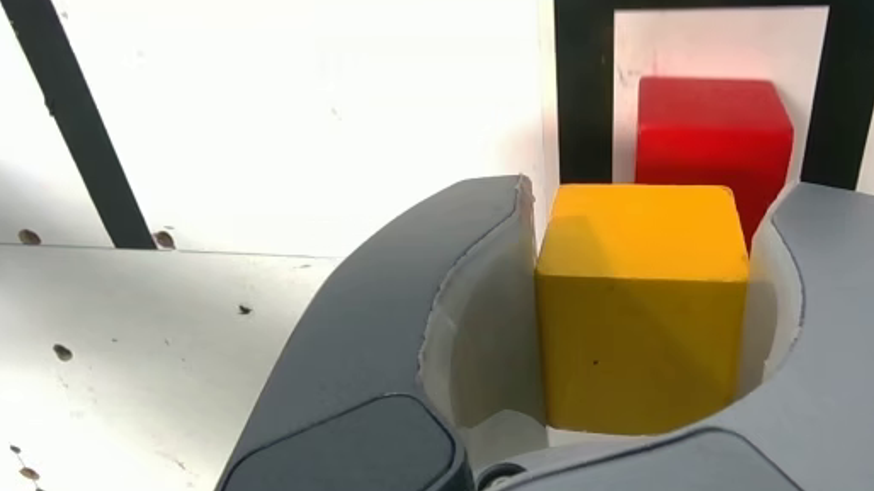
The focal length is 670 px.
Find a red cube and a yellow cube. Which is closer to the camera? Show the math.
Red cube: pixel (708, 131), depth ≈ 17.4 cm
Yellow cube: pixel (677, 320), depth ≈ 12.2 cm
Compare the depths: 12.2 < 17.4
Closer to the camera: yellow cube
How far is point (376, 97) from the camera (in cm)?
22.4
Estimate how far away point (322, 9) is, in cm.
21.1
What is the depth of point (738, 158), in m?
0.175
